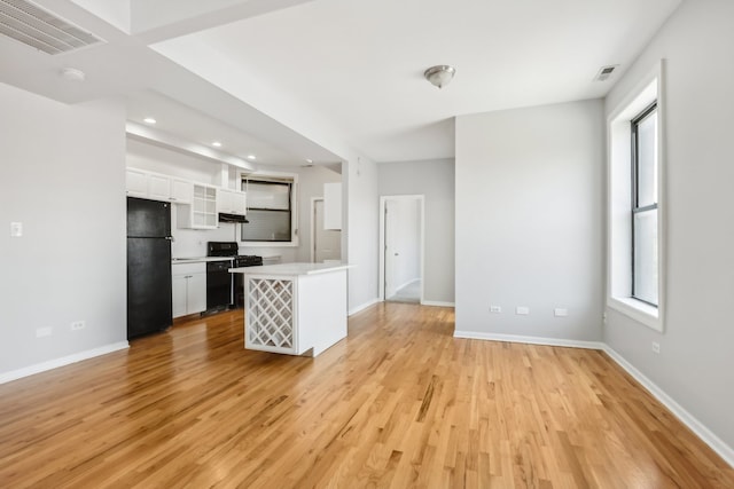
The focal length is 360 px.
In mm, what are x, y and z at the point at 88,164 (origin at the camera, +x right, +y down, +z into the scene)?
(-2769, -799, 3611)

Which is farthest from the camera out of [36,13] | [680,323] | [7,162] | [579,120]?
[579,120]

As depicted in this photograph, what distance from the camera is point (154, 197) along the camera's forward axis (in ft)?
16.8

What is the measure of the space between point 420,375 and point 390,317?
2.44 metres

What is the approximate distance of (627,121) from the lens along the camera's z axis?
3588 millimetres

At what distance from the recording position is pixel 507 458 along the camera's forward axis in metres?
1.92

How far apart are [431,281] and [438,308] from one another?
1.81 feet

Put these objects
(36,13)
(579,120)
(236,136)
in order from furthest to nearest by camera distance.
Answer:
(236,136) > (579,120) > (36,13)

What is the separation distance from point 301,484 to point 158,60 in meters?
2.75

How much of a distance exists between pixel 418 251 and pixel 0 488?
32.3ft

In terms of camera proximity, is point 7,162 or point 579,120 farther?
point 579,120

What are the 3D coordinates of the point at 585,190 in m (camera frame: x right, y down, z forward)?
(2.37, -0.59, 3.94)

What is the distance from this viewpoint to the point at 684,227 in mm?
2342

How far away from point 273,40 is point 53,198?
2509mm

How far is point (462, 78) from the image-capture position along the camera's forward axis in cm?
340

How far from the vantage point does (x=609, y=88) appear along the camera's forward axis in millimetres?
3637

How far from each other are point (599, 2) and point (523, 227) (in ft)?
7.55

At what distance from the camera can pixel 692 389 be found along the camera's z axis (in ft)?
7.38

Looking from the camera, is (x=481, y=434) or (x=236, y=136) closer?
(x=481, y=434)

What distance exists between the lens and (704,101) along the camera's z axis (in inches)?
83.8

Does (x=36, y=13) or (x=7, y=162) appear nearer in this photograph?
(x=36, y=13)

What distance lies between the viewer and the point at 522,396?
2713 mm

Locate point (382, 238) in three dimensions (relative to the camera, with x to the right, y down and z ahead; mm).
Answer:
(298, -110, 6973)
